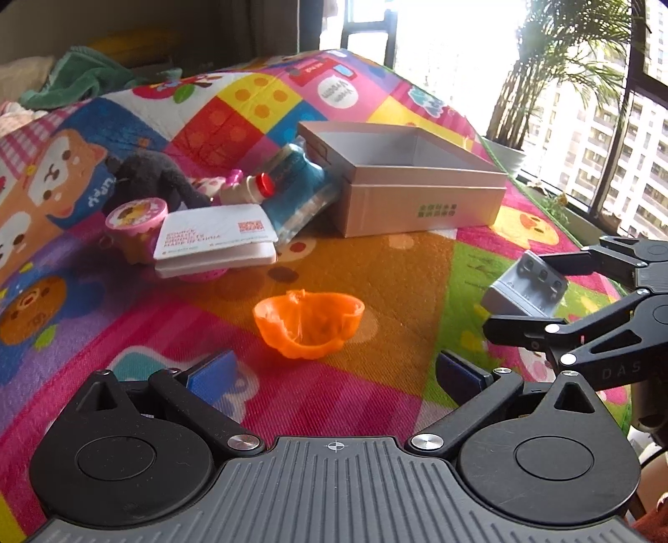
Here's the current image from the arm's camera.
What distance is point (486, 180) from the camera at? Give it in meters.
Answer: ~0.298 meters.
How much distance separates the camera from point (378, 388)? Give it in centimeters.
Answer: ~16.2 centimeters.
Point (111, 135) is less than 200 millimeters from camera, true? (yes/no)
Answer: No.
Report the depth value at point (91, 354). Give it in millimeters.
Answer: ~152 millimeters.
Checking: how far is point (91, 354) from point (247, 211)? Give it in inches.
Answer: ~6.1 inches.
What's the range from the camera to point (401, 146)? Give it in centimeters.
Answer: ~45.3 centimeters.
